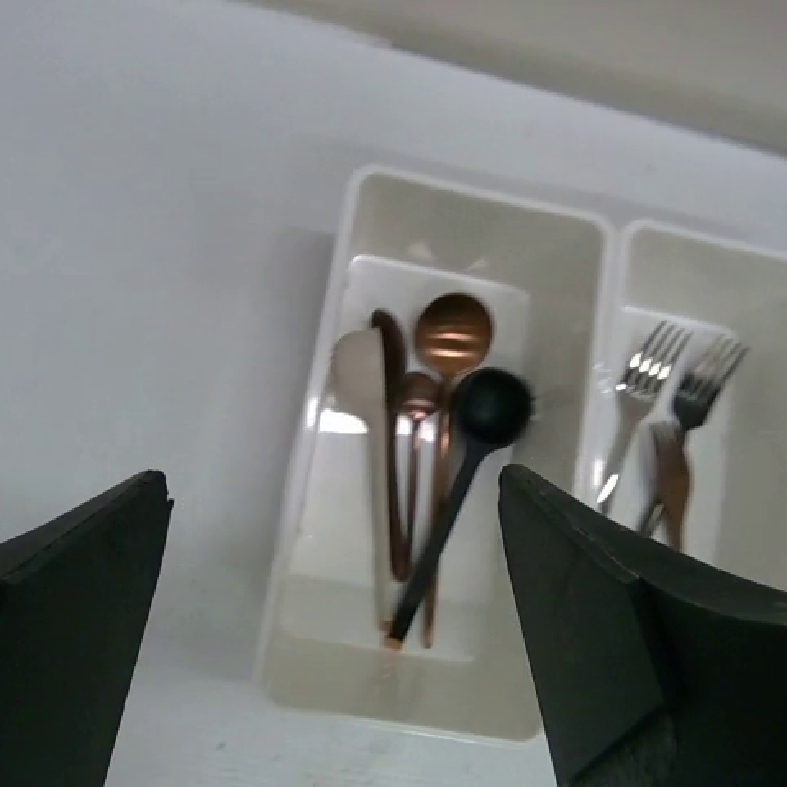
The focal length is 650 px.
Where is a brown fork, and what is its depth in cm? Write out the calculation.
Pixel: (671, 459)
Opposite edges: (667, 534), (672, 425)
Size in pixels = √((672 - 667)² + (534 - 425)²) = 109 px
Real size ≈ 7.0 cm
Distance from the camera = focal length × real size / size in pixels = 650 × 7.0 / 109 = 41.7 cm
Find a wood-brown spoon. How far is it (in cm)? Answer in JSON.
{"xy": [420, 392], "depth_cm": 39.4}
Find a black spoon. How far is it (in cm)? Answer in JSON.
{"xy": [492, 405], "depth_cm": 38.0}
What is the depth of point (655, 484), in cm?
41.1
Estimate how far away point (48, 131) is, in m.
0.403
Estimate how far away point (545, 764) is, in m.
0.387
